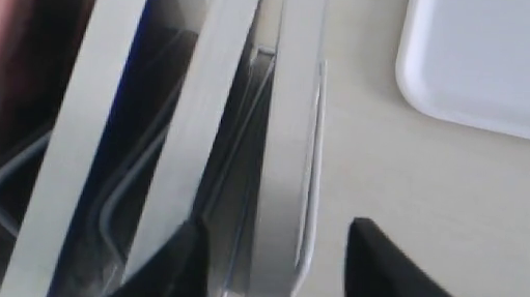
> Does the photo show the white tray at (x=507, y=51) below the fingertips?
no
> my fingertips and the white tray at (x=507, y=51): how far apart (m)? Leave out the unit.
0.267
